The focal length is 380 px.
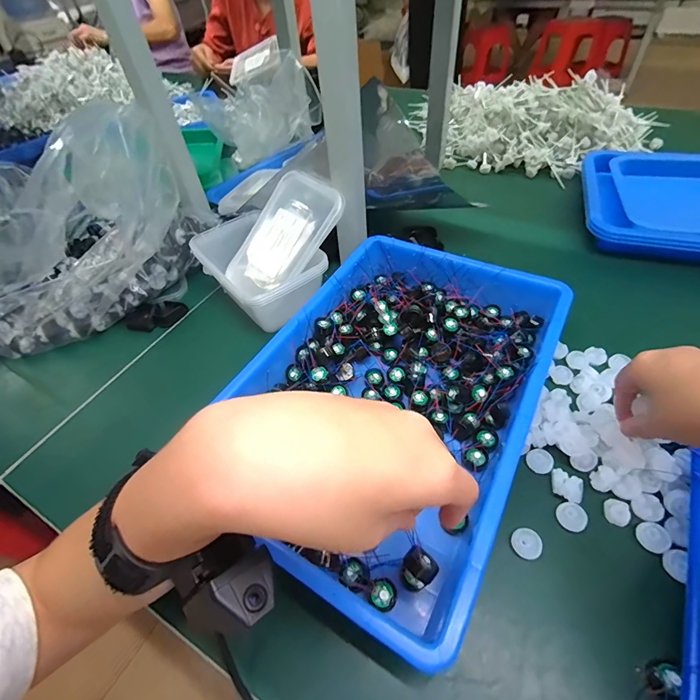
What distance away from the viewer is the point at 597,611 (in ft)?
0.885

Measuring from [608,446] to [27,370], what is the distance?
64.7 centimetres

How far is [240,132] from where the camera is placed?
2.404 ft

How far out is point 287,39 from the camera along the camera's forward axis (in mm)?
677

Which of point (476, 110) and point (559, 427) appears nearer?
point (559, 427)

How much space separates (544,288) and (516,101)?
50.1 cm

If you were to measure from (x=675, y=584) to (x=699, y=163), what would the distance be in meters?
0.655

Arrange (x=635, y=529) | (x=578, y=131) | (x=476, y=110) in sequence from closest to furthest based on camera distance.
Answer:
(x=635, y=529)
(x=578, y=131)
(x=476, y=110)

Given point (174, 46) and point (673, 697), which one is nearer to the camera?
point (673, 697)

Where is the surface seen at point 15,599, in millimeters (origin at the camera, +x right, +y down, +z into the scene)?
(-192, 143, 215)

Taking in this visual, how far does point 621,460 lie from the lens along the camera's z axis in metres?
0.316

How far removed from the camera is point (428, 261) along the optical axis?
17.90 inches

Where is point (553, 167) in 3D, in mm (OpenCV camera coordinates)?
(362, -323, 666)

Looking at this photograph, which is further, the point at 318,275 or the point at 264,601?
the point at 318,275

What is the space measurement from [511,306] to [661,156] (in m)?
0.463

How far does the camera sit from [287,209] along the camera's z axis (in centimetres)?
47.0

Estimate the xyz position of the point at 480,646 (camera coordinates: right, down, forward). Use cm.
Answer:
(9.1, 20.6, 26.1)

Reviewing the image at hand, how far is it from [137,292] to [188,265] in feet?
0.274

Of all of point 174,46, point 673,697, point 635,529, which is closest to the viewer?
point 673,697

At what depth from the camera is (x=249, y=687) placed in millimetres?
250

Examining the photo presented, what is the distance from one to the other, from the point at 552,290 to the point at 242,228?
400 mm

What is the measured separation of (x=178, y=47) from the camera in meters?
1.573

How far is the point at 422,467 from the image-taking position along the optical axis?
0.152 meters
